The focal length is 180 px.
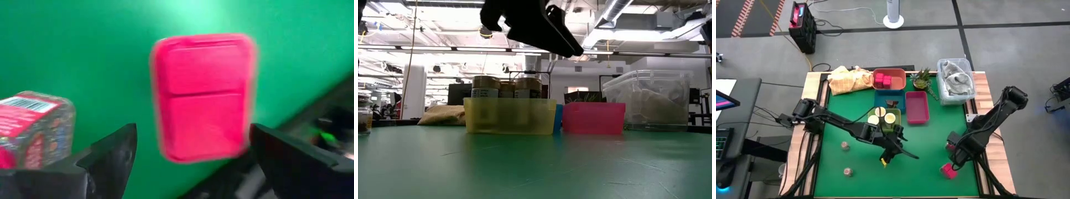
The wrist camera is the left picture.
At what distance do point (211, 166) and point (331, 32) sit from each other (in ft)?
0.547

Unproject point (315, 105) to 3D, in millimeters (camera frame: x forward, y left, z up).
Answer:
(174, -133, -6)

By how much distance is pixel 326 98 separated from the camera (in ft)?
0.561

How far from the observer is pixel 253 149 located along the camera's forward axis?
10.6 cm

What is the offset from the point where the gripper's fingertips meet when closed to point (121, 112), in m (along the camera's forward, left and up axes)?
(0.051, 0.062, 0.007)

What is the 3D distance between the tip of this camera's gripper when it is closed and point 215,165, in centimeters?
9.9

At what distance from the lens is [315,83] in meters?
0.172

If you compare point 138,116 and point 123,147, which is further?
point 138,116

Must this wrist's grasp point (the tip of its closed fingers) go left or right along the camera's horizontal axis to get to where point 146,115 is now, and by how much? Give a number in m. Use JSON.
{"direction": "left", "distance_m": 0.040}

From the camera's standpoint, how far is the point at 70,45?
13.9 centimetres

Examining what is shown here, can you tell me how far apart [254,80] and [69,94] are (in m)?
0.162

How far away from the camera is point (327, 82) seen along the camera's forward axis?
17.2 centimetres

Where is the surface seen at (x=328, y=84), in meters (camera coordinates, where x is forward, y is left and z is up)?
(0.173, -0.144, 0.015)

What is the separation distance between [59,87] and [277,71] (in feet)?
0.625

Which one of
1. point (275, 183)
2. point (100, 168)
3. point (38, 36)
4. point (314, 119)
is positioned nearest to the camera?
point (100, 168)

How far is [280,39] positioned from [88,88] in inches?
6.71

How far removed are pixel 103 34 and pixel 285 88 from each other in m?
0.167

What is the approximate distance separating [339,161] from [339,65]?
0.151 m

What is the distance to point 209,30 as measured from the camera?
0.149 metres

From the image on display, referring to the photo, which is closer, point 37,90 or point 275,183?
point 275,183

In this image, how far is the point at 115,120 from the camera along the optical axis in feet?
0.531

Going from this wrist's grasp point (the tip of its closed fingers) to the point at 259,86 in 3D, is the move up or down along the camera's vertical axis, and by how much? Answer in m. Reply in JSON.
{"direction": "up", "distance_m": 0.031}

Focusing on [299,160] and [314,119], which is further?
[314,119]

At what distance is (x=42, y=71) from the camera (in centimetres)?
14.4

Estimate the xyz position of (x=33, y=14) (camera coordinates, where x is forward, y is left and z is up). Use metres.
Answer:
(0.130, 0.106, 0.062)

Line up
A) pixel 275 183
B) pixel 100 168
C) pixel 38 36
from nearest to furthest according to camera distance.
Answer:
pixel 100 168
pixel 275 183
pixel 38 36

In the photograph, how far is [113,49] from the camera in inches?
5.66
